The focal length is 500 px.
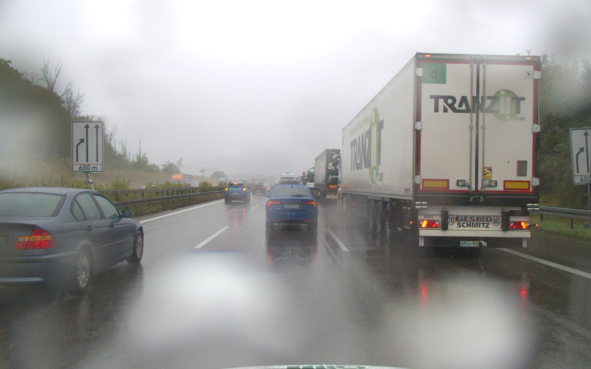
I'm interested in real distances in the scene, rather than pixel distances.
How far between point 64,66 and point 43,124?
2323mm

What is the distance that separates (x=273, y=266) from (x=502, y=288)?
9.16 m

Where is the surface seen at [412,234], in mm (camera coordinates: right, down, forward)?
(2277, 1034, 10093)

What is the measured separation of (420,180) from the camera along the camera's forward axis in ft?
33.0

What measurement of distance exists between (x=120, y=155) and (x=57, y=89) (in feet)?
11.2

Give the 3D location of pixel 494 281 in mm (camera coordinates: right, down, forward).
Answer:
(3071, 1505, 7853)

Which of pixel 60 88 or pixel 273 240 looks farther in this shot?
pixel 60 88

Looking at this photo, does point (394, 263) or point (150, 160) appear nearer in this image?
point (394, 263)

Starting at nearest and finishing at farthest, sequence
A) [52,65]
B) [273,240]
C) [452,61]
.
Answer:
[452,61], [273,240], [52,65]

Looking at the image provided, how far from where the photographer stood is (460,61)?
10.1m

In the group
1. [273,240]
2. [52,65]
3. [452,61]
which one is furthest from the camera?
[52,65]

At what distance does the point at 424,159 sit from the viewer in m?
10.1

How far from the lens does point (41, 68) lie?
19.4 metres

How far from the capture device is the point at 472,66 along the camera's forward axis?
10.0 metres

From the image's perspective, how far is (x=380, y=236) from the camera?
401 inches

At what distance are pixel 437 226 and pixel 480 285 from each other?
8.43ft

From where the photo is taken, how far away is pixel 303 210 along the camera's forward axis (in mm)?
15777

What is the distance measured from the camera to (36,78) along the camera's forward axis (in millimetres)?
19288

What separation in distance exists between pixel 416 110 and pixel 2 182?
10422 millimetres

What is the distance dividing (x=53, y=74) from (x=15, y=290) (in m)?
16.4

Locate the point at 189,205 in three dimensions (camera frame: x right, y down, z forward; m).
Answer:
(-7.51, 1.57, 33.59)

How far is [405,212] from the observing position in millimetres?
12427
